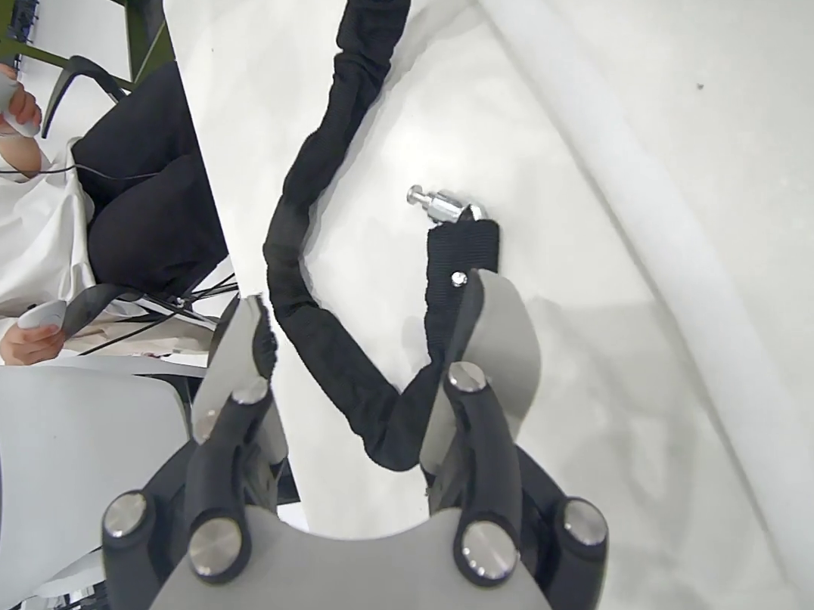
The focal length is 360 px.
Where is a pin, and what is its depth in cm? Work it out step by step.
Position in the image: (437, 207)
Endpoints: (406, 199), (484, 219)
Span in the image = √((484 - 406)² + (219 - 199)²) = 81 px
True span ≈ 4.3 cm
Distance = focal length · true span / span in the image = 360 · 4.3 / 81 = 19.1 cm
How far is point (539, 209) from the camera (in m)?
0.159
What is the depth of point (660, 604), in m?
0.131
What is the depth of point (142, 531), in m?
0.063
